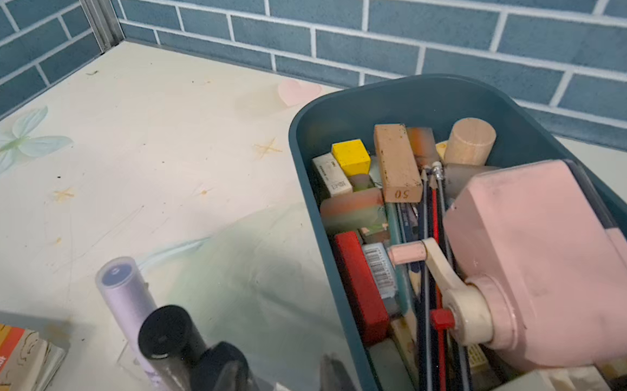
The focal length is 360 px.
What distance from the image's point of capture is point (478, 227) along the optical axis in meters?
0.201

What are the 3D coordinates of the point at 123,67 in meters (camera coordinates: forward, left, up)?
(0.467, 0.262, 0.165)

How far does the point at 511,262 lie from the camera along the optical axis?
185mm

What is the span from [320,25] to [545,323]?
1.128ft

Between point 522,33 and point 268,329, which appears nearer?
point 268,329

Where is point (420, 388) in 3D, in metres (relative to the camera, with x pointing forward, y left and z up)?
(0.197, -0.052, -0.089)

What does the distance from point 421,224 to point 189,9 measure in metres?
0.416

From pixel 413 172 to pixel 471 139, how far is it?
0.050 meters

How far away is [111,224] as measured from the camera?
298 millimetres

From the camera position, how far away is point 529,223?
191 millimetres

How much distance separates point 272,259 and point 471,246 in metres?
0.135

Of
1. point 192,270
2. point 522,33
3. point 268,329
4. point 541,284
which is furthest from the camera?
point 522,33

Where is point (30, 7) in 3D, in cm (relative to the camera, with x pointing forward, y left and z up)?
(45.3, 39.6, 24.5)

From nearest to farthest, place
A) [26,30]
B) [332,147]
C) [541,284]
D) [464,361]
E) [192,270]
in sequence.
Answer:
1. [541,284]
2. [464,361]
3. [192,270]
4. [332,147]
5. [26,30]

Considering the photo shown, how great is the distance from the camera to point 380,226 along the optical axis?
0.265 meters

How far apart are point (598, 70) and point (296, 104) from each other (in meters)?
0.267

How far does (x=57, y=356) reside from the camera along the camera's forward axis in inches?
8.84

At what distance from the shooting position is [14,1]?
433 millimetres

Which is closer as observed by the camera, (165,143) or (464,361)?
(464,361)

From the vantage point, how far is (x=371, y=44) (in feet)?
1.313

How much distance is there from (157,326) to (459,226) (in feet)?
0.553

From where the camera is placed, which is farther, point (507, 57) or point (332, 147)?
point (507, 57)

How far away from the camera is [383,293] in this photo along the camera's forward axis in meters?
0.232
